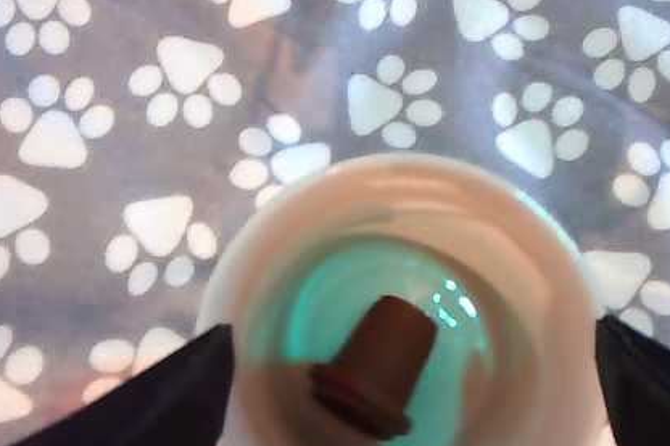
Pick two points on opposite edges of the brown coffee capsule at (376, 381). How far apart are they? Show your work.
True span ≈ 3.6 cm
Edge pixels: (340, 419), (433, 323)
Apparent span = √((433 - 340)² + (419 - 323)²) = 134 px
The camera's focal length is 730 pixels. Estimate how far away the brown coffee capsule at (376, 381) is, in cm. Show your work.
Distance from the camera = focal length · true span / apparent span = 730 · 3.6 / 134 = 19.6 cm
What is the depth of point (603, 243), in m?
0.23
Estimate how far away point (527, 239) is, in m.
0.15
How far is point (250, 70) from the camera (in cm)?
23.6
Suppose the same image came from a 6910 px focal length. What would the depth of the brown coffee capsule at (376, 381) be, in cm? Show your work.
Distance from the camera = focal length · true span / apparent span = 6910 · 3.6 / 134 = 185.6 cm
